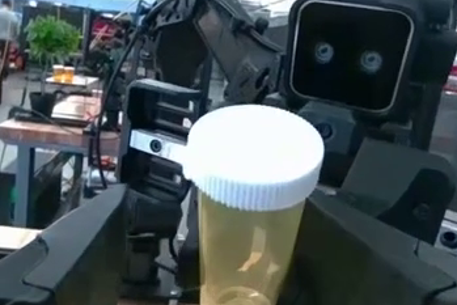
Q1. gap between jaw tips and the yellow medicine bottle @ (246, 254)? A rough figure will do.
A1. About 0.02 meters straight-line.

